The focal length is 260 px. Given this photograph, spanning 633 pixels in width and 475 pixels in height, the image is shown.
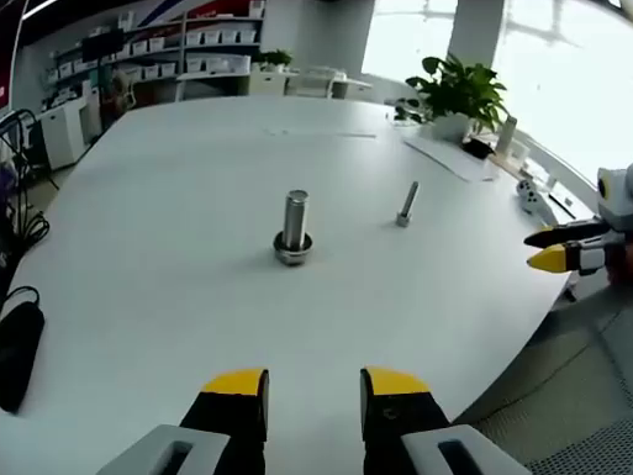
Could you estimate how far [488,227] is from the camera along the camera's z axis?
37.6 centimetres

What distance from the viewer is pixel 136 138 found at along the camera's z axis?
0.49 metres

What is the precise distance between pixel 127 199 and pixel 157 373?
0.873 feet

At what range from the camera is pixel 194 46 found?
3.49 m

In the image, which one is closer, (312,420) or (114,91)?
(312,420)

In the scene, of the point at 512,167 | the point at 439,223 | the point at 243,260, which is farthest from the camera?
the point at 512,167

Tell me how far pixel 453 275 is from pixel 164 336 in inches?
11.55

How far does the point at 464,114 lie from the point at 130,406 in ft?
3.64

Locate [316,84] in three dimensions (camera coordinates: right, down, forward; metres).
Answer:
(0.012, -1.884, 2.826)

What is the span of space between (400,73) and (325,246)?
469.2 centimetres

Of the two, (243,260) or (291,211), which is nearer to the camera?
(291,211)

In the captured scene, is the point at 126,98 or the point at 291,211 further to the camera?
the point at 126,98

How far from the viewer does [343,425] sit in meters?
0.14

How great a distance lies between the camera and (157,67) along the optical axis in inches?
134.35

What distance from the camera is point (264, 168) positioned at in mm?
402

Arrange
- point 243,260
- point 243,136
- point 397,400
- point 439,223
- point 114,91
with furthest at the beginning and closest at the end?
point 114,91, point 243,136, point 439,223, point 243,260, point 397,400

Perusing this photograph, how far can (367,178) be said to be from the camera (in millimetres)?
428

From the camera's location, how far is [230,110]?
2.377ft

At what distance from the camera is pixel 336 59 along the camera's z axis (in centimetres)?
403.2

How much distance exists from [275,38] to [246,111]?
182.48 inches

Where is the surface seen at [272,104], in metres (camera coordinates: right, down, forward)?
(-0.154, -0.477, 0.838)

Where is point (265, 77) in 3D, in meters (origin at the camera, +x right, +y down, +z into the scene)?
(-0.552, -1.818, 2.514)

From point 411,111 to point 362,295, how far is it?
0.81 m
